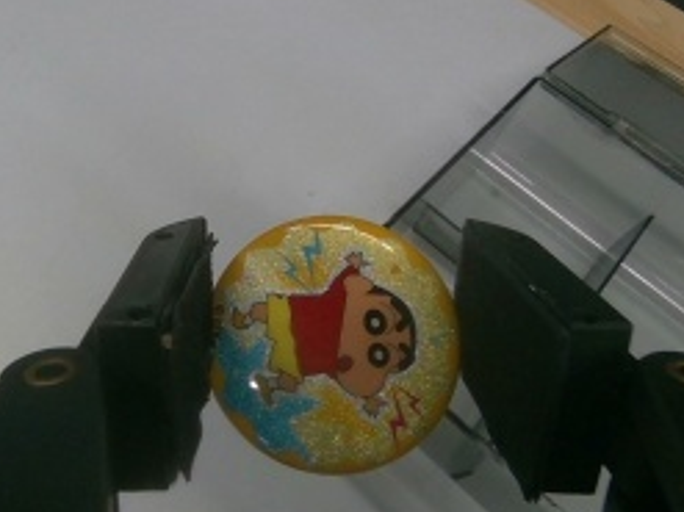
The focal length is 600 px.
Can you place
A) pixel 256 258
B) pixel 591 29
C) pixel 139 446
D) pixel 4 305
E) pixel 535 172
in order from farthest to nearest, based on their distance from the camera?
pixel 591 29
pixel 535 172
pixel 4 305
pixel 256 258
pixel 139 446

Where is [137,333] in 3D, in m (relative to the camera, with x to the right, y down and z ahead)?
(-0.023, 0.009, 0.066)

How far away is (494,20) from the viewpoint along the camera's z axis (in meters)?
0.301

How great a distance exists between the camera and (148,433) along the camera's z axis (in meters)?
0.069

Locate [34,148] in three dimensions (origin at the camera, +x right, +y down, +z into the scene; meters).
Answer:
(-0.116, -0.041, 0.213)

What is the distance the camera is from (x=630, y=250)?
0.230 m

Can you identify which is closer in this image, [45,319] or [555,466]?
[555,466]

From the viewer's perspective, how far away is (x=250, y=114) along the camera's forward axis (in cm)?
24.3

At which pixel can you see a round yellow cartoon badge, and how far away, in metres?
(333,336), 0.087 metres

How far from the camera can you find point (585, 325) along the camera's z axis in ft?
0.231

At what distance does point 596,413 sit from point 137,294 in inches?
2.20

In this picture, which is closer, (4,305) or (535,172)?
(4,305)

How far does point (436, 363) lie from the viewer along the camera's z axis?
89 mm

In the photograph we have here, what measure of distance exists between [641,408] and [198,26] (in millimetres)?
244

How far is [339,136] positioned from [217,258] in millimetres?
75

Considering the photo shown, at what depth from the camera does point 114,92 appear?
23.3cm

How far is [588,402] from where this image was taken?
0.237ft

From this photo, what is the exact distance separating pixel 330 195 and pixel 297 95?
0.051m
